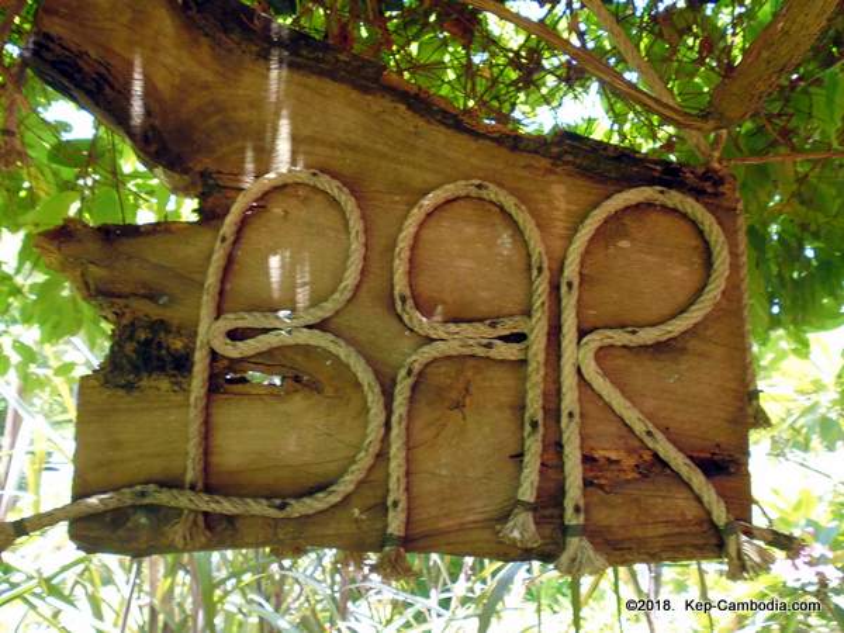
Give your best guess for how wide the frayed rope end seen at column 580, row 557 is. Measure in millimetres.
Something like 42 millimetres.
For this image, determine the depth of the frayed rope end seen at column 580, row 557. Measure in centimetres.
Around 105.3 centimetres.
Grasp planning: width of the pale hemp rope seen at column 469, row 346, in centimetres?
Roughly 12.4 centimetres.
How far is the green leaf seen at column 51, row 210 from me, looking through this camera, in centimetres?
Around 141.7 centimetres.
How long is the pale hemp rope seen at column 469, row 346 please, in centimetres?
Maybe 36.5 centimetres.
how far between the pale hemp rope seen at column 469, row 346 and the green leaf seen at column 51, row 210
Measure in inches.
About 23.0 inches.
